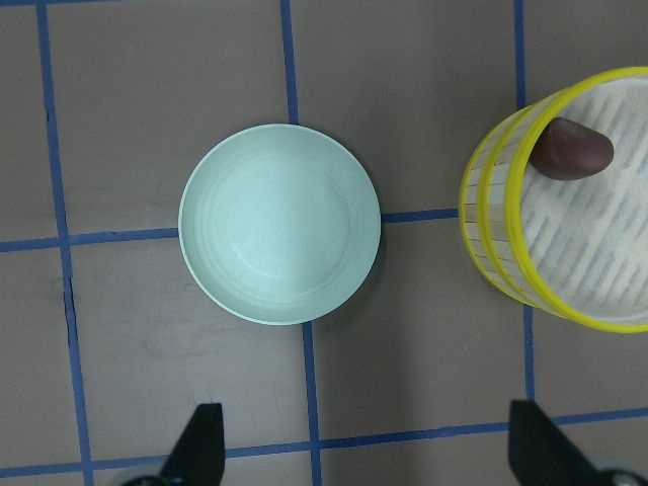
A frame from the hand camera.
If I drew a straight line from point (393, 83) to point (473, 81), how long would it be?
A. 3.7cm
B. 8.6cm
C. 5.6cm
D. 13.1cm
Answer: B
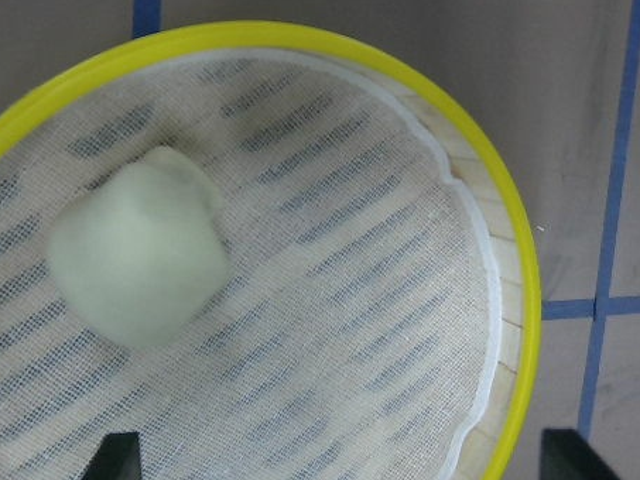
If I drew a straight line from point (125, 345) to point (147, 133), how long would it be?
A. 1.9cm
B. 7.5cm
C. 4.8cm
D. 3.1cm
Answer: B
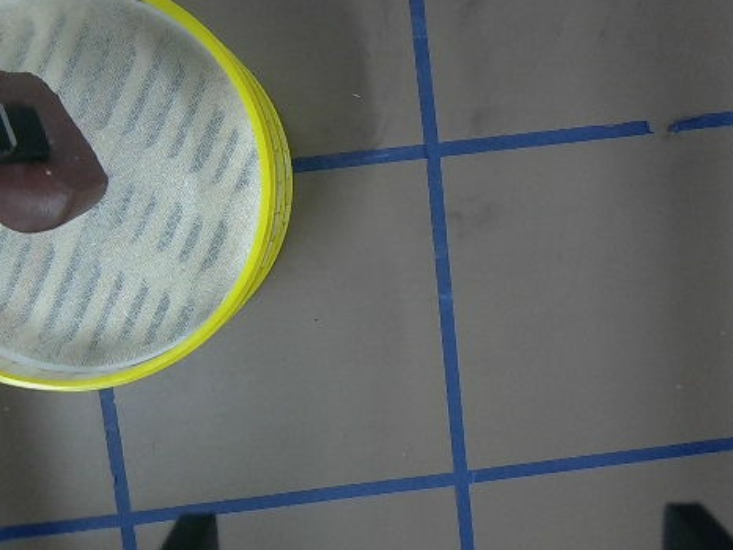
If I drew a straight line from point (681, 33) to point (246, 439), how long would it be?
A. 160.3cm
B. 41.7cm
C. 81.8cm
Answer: B
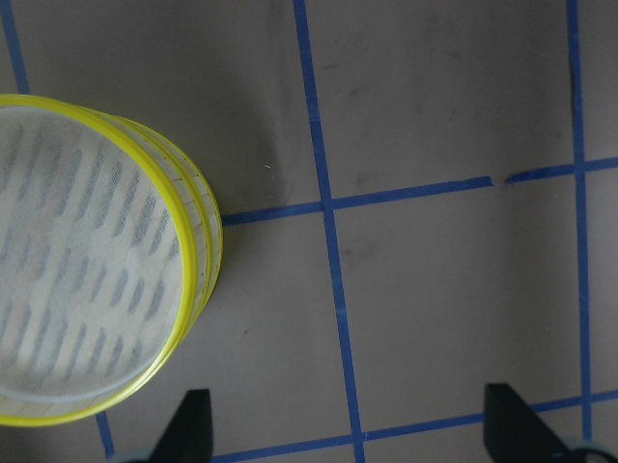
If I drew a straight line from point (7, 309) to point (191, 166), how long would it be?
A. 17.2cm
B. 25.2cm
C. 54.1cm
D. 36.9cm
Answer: A
